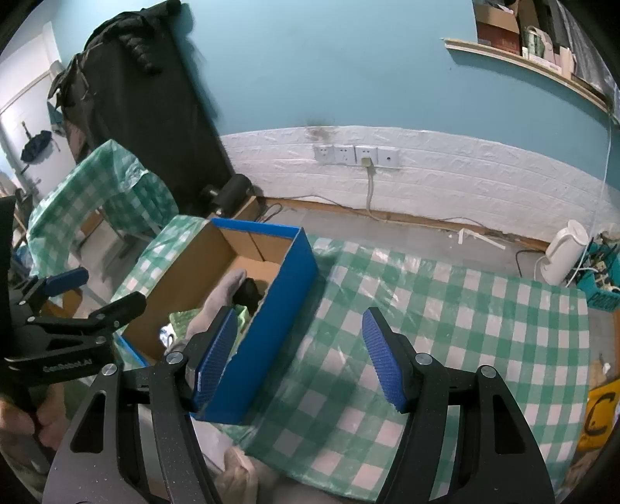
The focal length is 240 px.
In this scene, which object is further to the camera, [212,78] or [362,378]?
[212,78]

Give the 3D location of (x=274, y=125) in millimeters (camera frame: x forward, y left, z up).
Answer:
(895, 109, 526)

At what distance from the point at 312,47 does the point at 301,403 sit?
0.93 metres

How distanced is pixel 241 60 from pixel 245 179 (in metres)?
0.59

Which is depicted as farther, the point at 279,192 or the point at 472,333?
the point at 279,192

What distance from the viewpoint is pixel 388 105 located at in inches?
25.29

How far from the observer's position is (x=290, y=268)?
13.72 inches

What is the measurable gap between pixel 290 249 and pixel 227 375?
18.9 cm

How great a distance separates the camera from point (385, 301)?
37.7cm

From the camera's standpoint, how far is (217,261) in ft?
1.66

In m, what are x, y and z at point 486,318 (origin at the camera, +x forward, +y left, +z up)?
(0.302, -0.316, -0.113)

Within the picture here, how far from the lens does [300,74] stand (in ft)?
2.21

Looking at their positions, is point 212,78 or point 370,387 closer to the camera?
point 370,387

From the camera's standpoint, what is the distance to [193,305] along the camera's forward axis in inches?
18.13

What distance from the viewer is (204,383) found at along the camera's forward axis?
7.2cm

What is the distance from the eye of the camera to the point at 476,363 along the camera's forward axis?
26.9 centimetres

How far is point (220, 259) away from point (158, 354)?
24.9 cm

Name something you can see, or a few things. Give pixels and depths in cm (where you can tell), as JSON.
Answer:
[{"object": "teal basket", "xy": [599, 287]}, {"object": "white kettle", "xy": [562, 252]}, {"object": "grey cloth", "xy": [225, 295], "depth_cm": 35.4}, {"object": "green checked table", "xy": [407, 318], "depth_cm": 35.1}]
